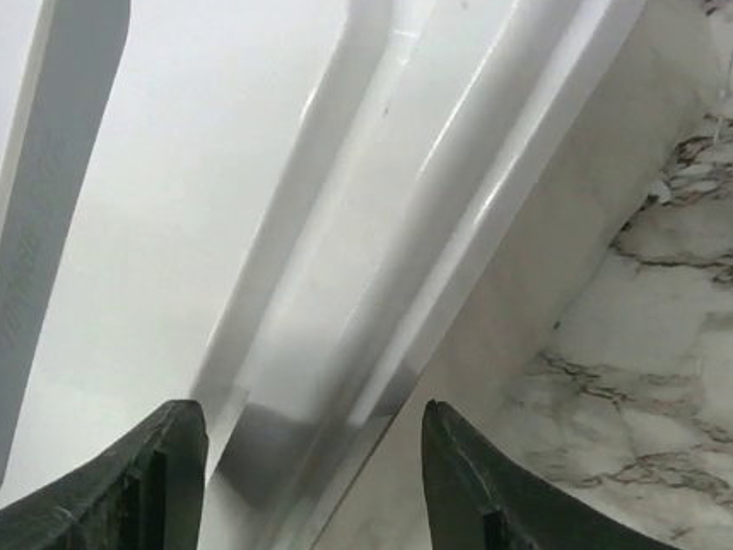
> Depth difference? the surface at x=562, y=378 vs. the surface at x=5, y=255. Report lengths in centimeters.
6.4
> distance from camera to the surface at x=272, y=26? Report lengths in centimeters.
12.9
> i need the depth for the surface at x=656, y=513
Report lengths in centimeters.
24.6
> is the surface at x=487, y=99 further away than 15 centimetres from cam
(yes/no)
no
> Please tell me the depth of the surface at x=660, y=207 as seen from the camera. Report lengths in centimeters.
24.2
